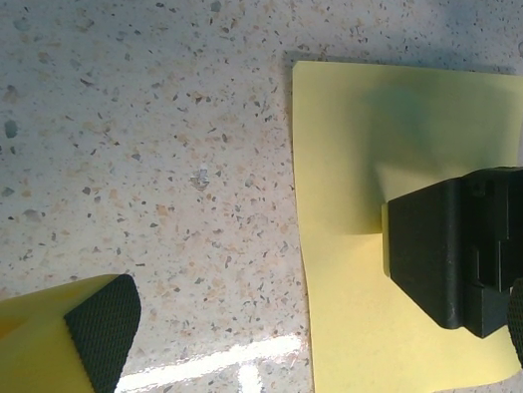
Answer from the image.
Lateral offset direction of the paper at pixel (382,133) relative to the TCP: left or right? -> Right.
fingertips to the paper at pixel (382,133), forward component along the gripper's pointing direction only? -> 12.8cm.
